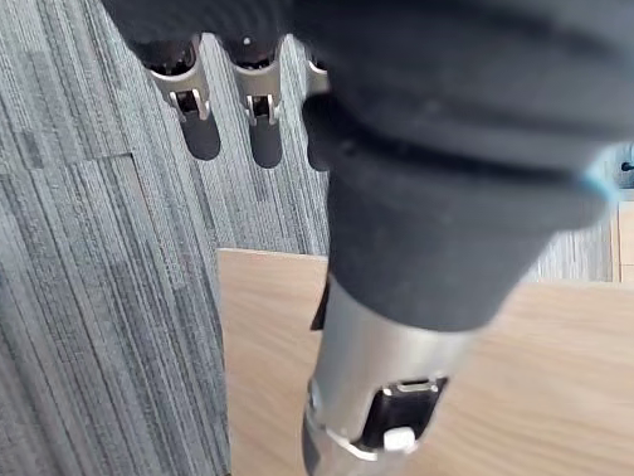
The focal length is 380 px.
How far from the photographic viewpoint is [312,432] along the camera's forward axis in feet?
0.357

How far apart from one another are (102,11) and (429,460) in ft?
2.258

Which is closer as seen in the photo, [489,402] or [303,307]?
[489,402]

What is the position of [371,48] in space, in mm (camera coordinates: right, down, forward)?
(7, -22, 45)

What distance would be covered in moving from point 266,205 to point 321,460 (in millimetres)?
652

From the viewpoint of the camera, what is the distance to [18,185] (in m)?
0.480

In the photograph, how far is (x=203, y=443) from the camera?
665 millimetres

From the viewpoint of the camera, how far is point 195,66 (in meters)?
0.127

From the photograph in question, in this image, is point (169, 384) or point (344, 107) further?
point (169, 384)

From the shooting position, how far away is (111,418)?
562 mm

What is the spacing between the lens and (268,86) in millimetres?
150

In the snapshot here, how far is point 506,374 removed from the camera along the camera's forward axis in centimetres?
29.2

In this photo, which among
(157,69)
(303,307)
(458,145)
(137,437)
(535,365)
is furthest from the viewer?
(137,437)

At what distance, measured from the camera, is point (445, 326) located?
0.062m

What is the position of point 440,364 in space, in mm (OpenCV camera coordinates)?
(23, 23, 72)

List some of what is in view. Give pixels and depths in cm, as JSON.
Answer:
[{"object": "open door", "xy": [522, 425], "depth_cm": 28.7}]
